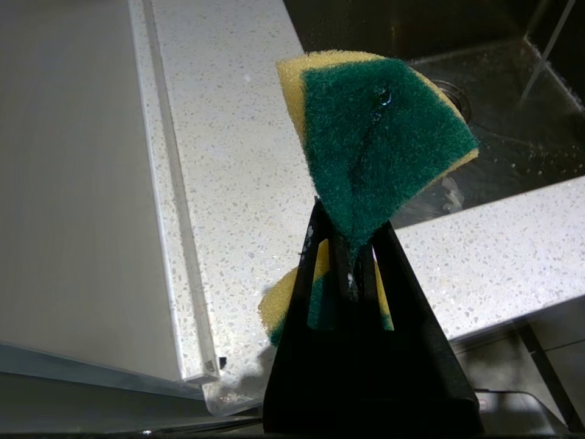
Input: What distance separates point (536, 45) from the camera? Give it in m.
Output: 0.685
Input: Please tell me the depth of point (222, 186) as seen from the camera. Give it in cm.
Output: 36.3
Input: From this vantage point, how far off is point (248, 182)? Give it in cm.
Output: 36.4
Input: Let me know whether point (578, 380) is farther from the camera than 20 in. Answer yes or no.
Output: yes
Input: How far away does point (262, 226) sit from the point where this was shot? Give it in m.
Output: 0.342
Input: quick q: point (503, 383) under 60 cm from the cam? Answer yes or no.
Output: no
